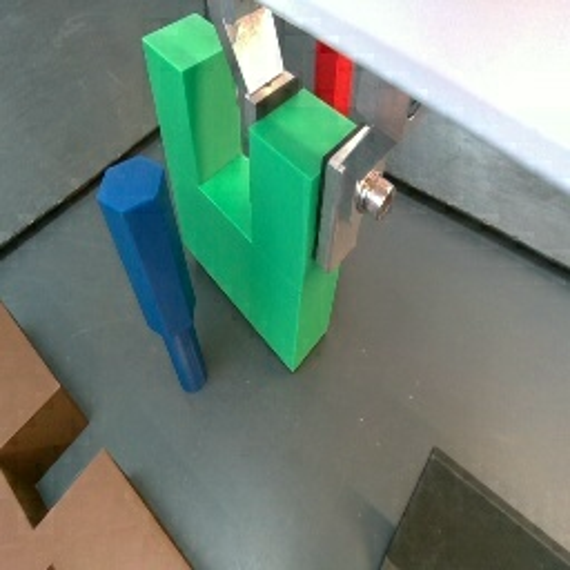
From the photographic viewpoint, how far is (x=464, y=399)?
0.596 ft

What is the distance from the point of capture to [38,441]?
15.7cm

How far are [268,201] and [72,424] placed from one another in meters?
0.126

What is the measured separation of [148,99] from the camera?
302mm

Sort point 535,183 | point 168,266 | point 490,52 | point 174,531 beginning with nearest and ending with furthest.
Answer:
point 490,52, point 168,266, point 174,531, point 535,183

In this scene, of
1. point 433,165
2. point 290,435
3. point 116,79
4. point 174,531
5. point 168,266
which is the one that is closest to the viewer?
point 168,266

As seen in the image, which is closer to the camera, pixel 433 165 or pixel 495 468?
pixel 495 468

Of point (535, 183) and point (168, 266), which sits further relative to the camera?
point (535, 183)

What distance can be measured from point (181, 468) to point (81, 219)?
0.170m

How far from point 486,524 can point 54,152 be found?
30.8 centimetres

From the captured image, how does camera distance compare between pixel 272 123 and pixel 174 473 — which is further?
pixel 174 473

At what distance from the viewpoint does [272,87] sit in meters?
0.140

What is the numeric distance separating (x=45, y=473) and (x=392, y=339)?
18.7 centimetres

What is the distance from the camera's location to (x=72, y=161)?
0.864 ft

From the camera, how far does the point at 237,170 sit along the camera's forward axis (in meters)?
0.200

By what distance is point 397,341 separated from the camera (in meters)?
0.200

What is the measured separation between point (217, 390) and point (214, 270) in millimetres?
60

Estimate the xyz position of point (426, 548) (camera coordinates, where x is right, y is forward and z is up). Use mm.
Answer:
(58, 134, -76)

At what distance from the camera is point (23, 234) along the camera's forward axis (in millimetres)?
250

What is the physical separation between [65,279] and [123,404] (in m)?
0.089

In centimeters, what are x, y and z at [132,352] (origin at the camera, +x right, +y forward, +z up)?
(-8.4, 20.0, -2.8)

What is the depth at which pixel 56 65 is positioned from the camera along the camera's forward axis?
26.0 centimetres

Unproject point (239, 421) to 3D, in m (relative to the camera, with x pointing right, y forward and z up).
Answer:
(-0.020, 0.178, -0.052)
